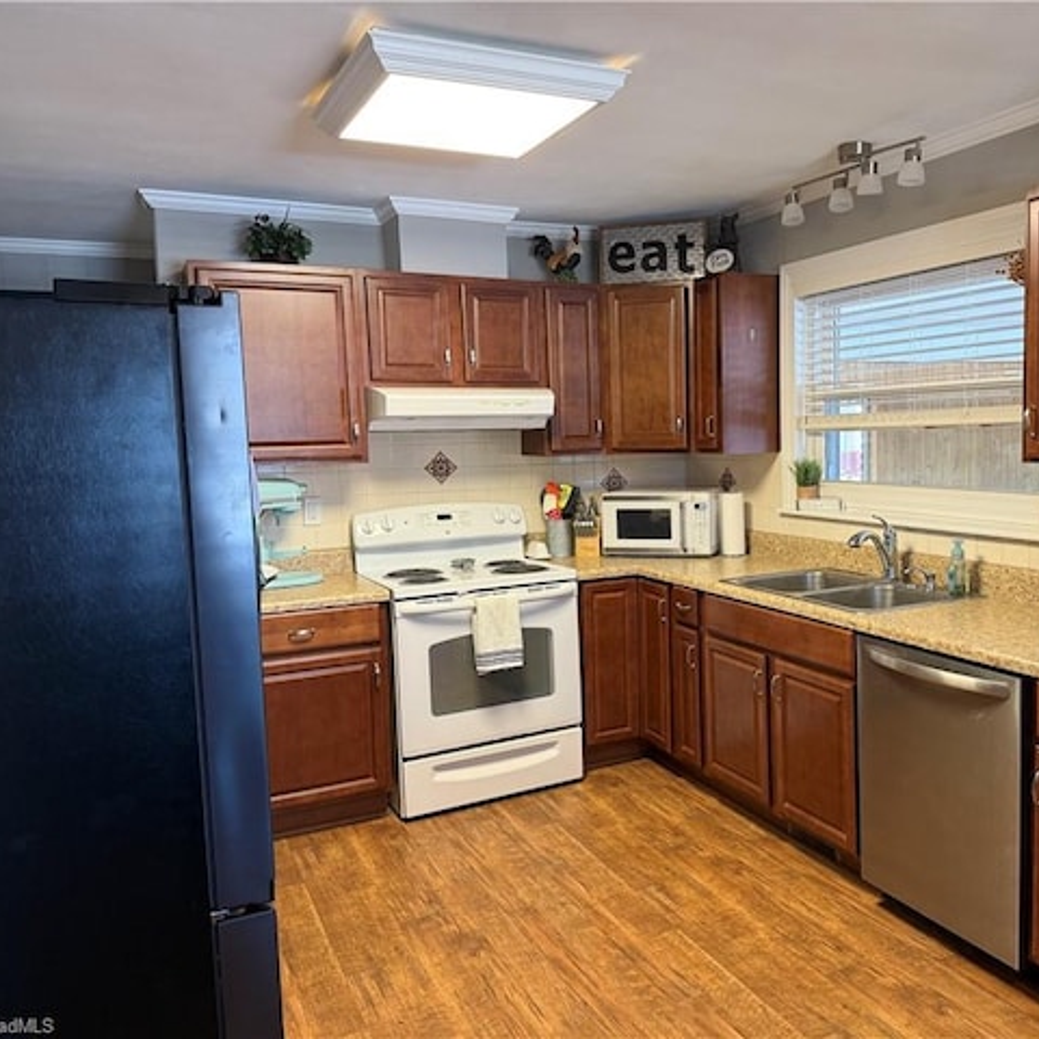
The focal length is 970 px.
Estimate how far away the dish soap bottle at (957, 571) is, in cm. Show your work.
Opposite edges: (958, 539), (957, 596)
Real span ≈ 19.4 cm
Apparent span = √((958 - 957)² + (596 - 539)²) = 57 px
Distance from the camera = focal length · real span / apparent span = 970 · 19.4 / 57 = 330.1 cm
